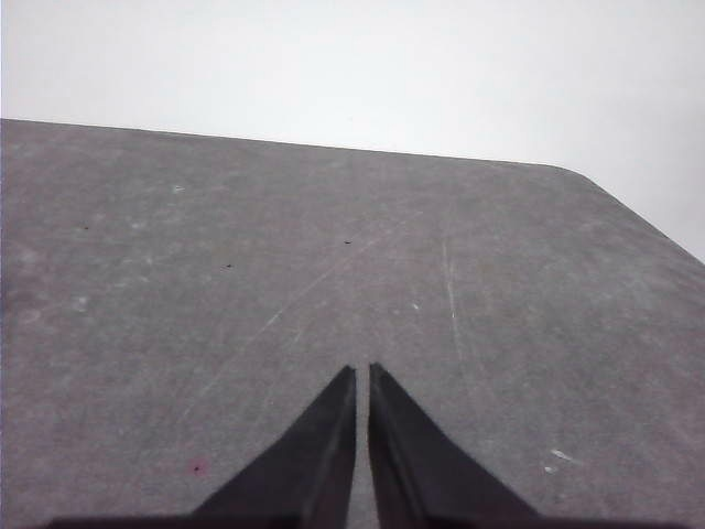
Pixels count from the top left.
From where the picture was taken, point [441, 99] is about 0.70 meters away.
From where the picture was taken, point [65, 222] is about 0.43 meters away.
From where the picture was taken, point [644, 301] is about 0.44 meters away.
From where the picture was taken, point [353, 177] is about 0.62 meters away.
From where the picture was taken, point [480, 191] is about 0.63 meters away.
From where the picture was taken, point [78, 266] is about 0.38 meters away.
